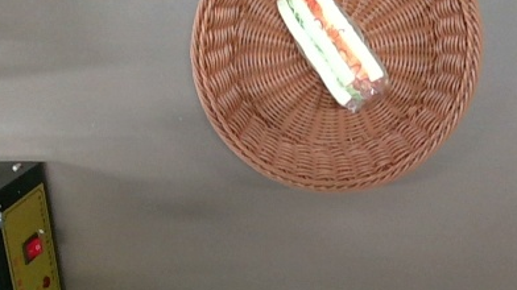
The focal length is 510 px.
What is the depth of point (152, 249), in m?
0.643
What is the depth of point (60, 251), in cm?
64.4
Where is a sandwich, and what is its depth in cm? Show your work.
Position in the image: (333, 42)
Opposite edges: (306, 57), (353, 25)
Span in the image = sqrt((353 - 306)^2 + (57 - 25)^2) = 57 px
True span: about 5.2 cm
Depth = focal length * true span / span in the image = 510 * 5.2 / 57 = 46.5 cm
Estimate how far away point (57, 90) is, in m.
0.584
